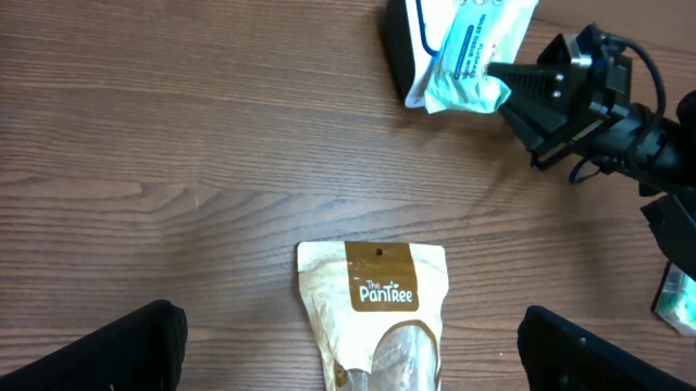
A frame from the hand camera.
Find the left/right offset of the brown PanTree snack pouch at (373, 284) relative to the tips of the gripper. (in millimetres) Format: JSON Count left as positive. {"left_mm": -21}
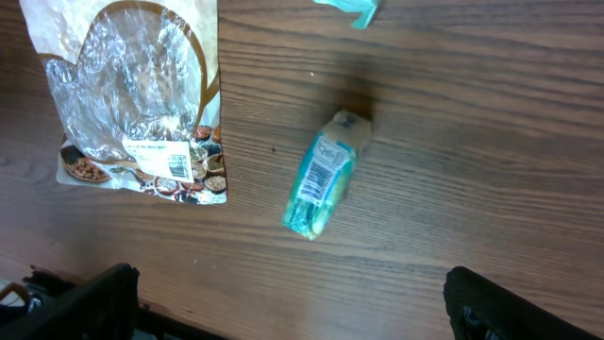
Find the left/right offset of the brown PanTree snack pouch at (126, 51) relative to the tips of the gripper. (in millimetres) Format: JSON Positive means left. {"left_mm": 121}
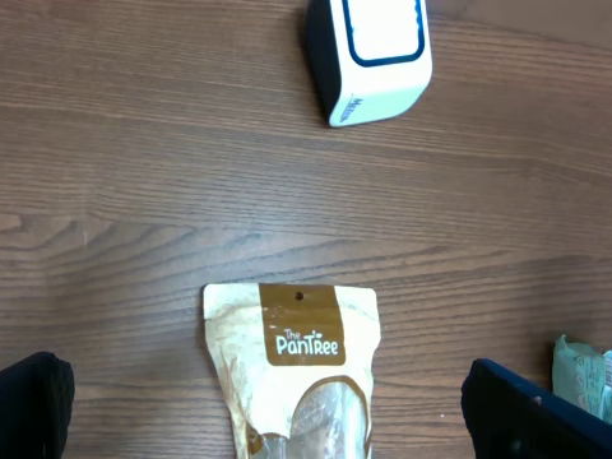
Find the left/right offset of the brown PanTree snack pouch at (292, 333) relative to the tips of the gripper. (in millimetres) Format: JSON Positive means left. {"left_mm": -21}
